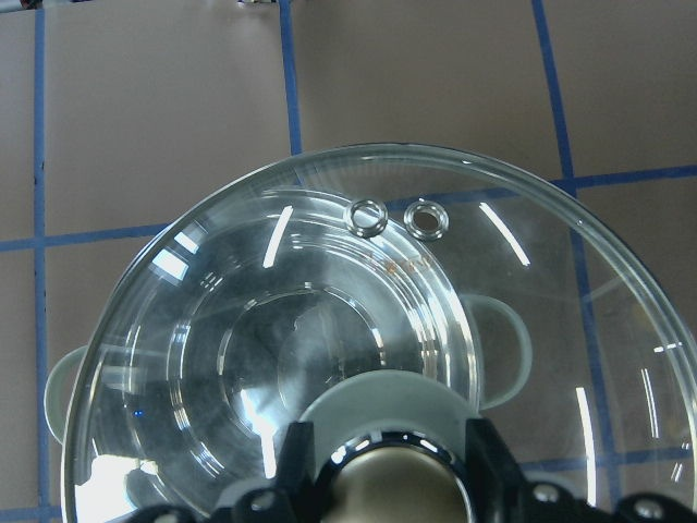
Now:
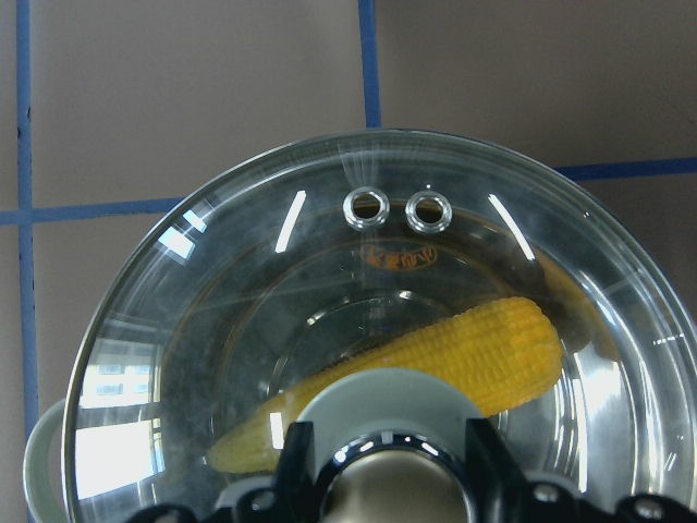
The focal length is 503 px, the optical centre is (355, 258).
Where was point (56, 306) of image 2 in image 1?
[62, 308]
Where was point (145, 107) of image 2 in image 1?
[129, 159]
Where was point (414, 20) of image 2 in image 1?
[325, 91]
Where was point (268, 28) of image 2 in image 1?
[219, 100]
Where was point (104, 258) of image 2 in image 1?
[99, 271]
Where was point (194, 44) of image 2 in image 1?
[165, 112]
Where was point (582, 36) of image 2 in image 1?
[445, 99]
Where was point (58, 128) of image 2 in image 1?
[64, 176]
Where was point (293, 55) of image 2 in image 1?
[238, 118]
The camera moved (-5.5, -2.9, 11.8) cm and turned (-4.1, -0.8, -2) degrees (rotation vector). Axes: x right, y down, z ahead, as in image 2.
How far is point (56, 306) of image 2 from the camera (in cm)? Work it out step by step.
Same point in image 1: (62, 308)
Lens distortion: small
Without the rotation = (62, 308) rotated by (4.1, 0.8, 2) degrees = (71, 262)
Parallax in y = 262 - 306 = -44 px
Pixels from centre = 262 - 258 = 4 px
Depth = (focal length × move down - pixels from centre × move ahead) / parallax = (503 × (-2.9) - 4 × 11.8) / (-44) = (-1458.7 - 47.2) / (-44) = -1505.9 / (-44) = 34.2 cm
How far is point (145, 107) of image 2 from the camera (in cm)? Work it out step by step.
Same point in image 1: (129, 159)
Lens distortion: small
Without the rotation = (129, 159) rotated by (4.1, 0.8, 2) degrees = (138, 114)
Parallax in x = 138 - 145 = -7 px, too small to triangulate
Depth ≈ 34.5 cm
